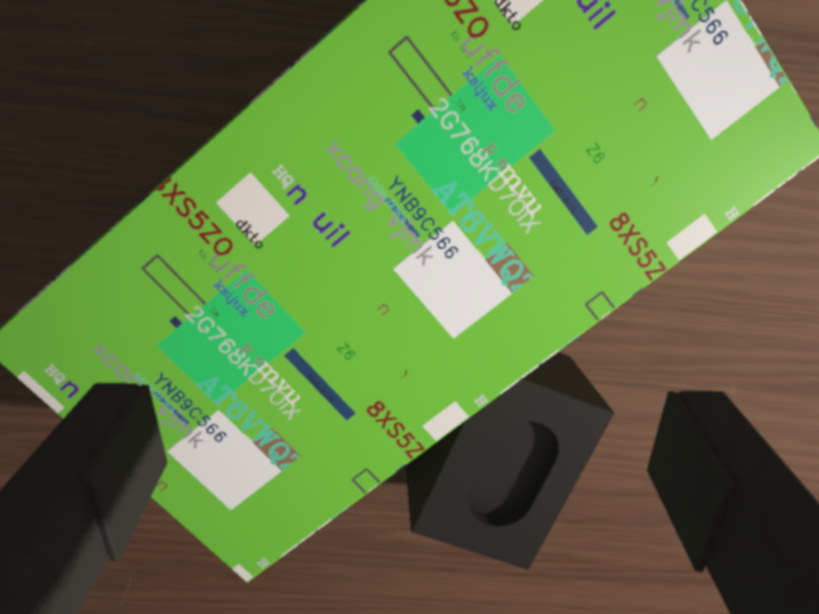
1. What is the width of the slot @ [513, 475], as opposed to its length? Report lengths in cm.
3.1 cm
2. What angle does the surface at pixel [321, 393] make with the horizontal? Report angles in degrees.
0°
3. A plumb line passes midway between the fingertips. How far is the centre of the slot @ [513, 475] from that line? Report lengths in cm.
12.7 cm
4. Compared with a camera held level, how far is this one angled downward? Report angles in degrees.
71°
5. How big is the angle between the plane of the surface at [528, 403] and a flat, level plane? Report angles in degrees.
0°
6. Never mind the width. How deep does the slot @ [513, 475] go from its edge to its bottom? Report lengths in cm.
0.7 cm
